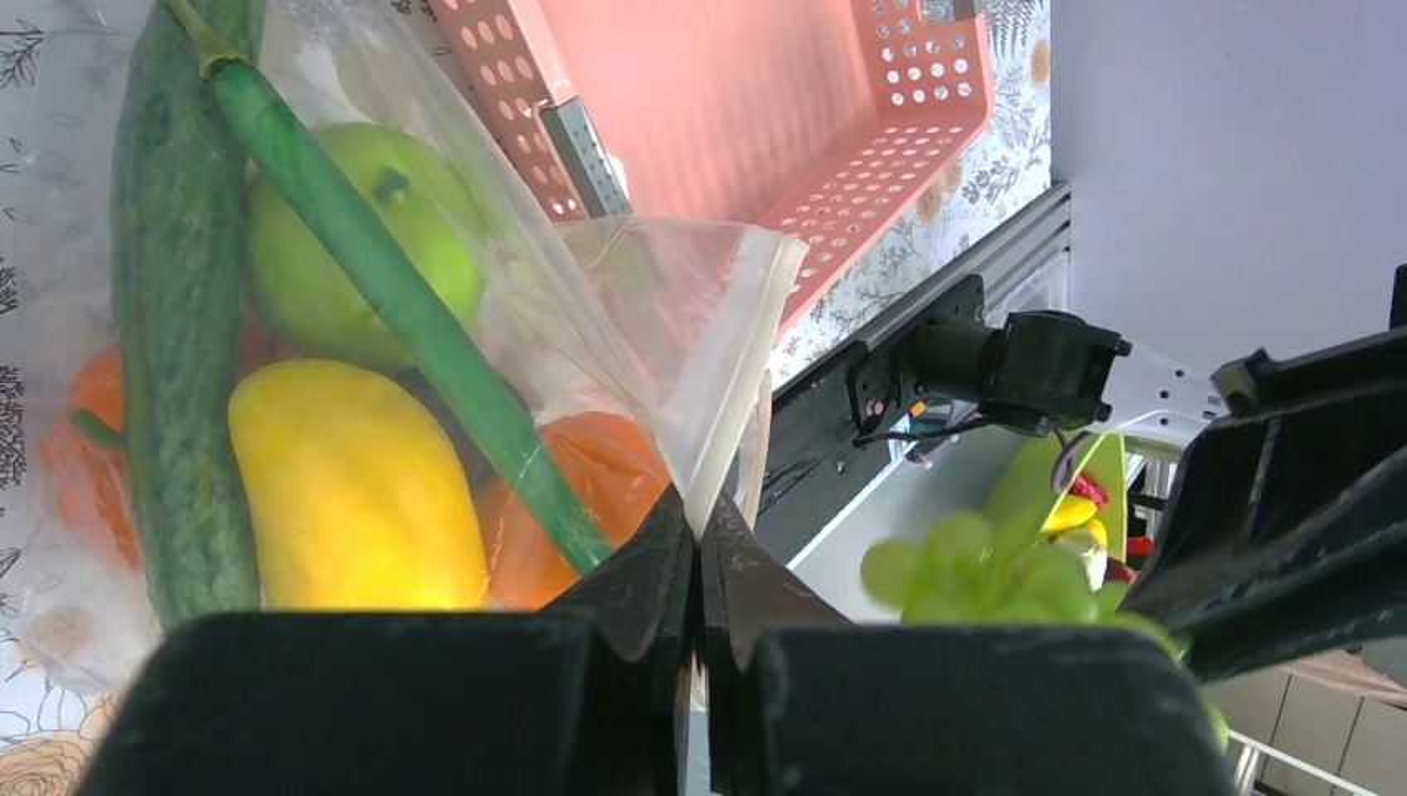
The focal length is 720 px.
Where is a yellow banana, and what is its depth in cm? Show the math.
Pixel: (357, 490)
Endpoints: (251, 511), (462, 468)
Span in pixels = √((462 - 251)² + (511 - 468)²) = 215 px
Actual span ≈ 5.9 cm
Distance = focal length · actual span / span in pixels = 720 · 5.9 / 215 = 19.8 cm
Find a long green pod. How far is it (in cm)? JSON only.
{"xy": [175, 332], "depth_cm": 21.0}
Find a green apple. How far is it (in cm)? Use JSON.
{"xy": [312, 296], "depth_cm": 21.8}
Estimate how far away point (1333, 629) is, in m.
0.166
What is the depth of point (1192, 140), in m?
0.664
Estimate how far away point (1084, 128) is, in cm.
72.3
